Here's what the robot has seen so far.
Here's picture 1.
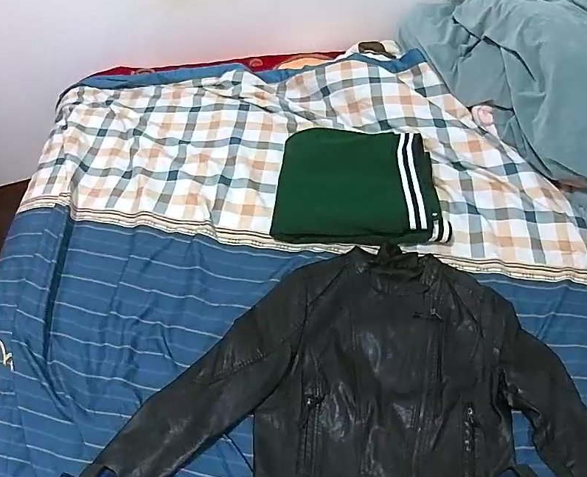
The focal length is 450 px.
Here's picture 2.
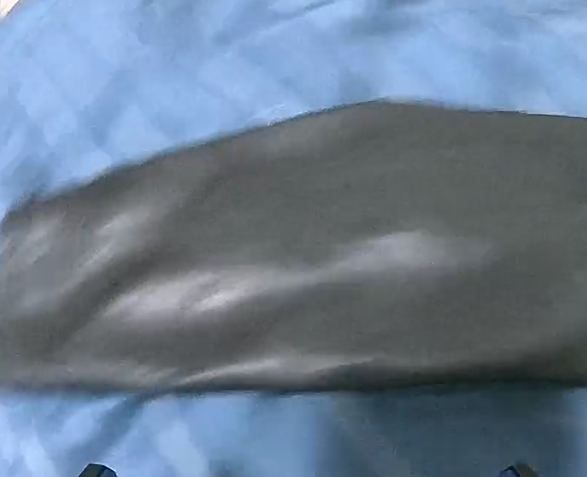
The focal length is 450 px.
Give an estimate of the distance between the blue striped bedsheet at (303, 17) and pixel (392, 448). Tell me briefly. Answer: Close to 0.196 meters.
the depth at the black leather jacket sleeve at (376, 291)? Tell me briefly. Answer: It's about 0.141 meters away.
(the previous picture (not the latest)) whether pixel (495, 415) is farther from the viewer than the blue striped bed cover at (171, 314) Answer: No.
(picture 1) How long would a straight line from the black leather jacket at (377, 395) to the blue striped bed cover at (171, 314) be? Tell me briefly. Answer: I get 0.384 meters.
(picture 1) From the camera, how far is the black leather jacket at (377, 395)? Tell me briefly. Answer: 0.654 meters.
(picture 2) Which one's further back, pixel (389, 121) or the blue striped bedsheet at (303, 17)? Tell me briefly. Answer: The blue striped bedsheet at (303, 17) is the more distant one.
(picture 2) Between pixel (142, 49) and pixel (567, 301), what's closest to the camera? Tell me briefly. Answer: Going with pixel (567, 301).
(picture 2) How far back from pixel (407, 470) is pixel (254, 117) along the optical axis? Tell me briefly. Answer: The gap is 0.065 meters.
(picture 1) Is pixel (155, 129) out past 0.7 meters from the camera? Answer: Yes.
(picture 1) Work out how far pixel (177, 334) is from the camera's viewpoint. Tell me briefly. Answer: Its depth is about 0.752 meters.
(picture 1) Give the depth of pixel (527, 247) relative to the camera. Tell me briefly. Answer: It's 0.811 meters away.
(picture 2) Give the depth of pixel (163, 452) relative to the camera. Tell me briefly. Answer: Maybe 0.137 meters.
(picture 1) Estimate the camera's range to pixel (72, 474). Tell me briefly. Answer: It's about 0.602 meters away.
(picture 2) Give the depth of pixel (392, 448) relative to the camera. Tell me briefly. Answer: Looks like 0.126 meters.
